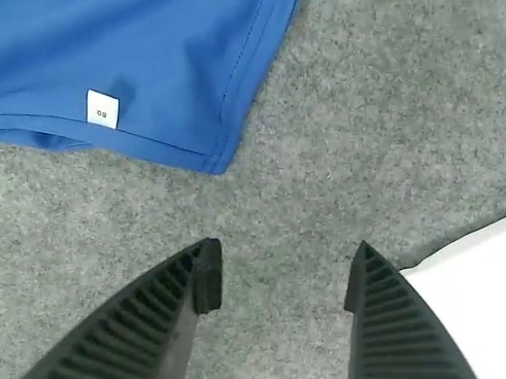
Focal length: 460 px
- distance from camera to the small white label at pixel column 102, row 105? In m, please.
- roughly 0.237 m
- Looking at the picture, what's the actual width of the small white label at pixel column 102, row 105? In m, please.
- roughly 0.015 m
